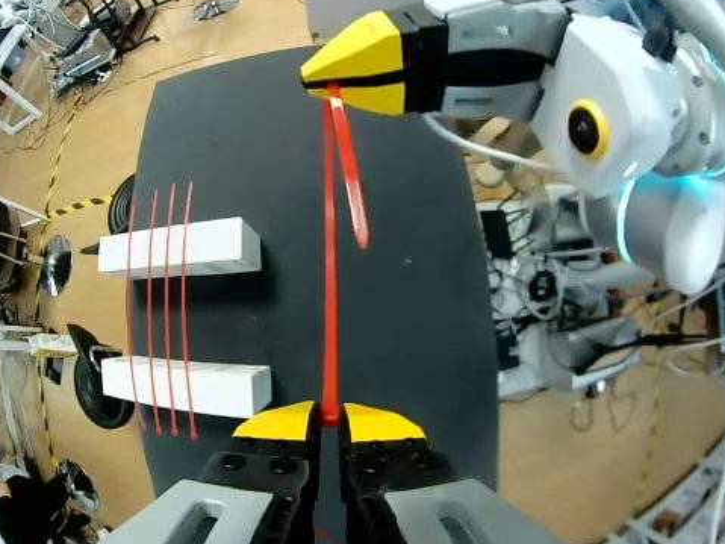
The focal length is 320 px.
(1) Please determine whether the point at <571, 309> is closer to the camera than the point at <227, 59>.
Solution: Yes
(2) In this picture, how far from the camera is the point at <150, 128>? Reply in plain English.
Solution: Relative to the camera, the point at <150, 128> sits at a depth of 0.572 metres.
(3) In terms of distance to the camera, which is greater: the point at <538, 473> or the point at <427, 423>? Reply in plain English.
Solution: In this photo, of the point at <538, 473> and the point at <427, 423>, the more distant one is the point at <538, 473>.
